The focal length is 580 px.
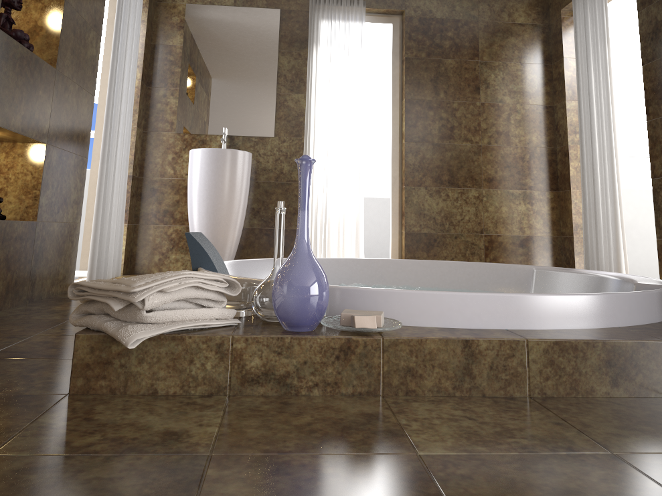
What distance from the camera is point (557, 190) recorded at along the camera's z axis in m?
4.72

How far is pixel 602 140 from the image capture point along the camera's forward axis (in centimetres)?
395

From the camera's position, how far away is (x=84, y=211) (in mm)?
4168

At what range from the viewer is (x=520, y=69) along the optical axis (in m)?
4.67

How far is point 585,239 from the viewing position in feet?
13.9

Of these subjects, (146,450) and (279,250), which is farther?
(279,250)

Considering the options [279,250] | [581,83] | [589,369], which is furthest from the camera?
[581,83]

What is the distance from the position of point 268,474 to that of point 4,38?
78.6 inches

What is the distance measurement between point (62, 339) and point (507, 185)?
366cm

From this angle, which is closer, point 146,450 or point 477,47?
point 146,450

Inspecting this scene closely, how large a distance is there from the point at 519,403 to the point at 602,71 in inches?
130

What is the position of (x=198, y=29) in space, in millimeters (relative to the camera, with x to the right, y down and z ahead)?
(-1077, -1732, 4419)

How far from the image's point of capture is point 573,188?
452cm

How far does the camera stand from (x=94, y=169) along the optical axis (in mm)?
4169

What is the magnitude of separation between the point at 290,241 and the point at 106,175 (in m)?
1.56

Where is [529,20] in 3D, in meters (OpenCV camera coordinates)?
(1.71, -1.91, 4.66)

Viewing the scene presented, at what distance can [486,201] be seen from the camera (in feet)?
15.3

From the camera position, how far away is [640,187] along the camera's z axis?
14.3ft

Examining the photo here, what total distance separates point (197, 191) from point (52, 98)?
1515mm

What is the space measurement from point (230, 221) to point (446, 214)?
1.70 metres

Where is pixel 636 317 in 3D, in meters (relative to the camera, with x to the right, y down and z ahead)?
(0.83, 0.18, 1.66)

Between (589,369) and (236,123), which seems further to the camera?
(236,123)

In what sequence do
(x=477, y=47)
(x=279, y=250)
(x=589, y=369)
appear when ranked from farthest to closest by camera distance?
1. (x=477, y=47)
2. (x=279, y=250)
3. (x=589, y=369)
